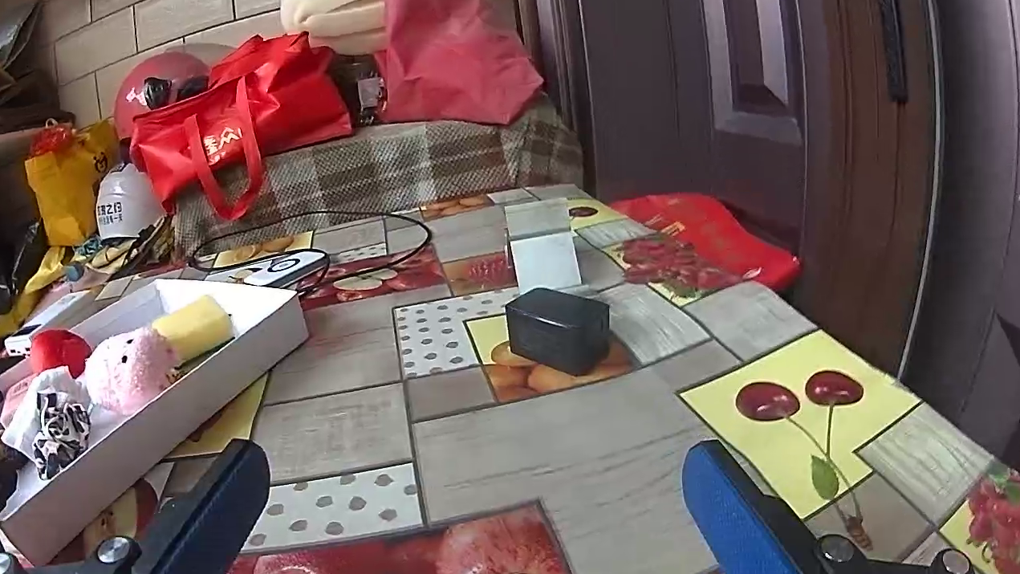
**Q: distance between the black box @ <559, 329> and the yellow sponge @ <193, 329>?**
~25.9cm

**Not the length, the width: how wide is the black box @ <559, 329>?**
~7.0cm

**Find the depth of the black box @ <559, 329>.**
~30.5cm

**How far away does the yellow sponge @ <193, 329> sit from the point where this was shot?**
~32.1cm

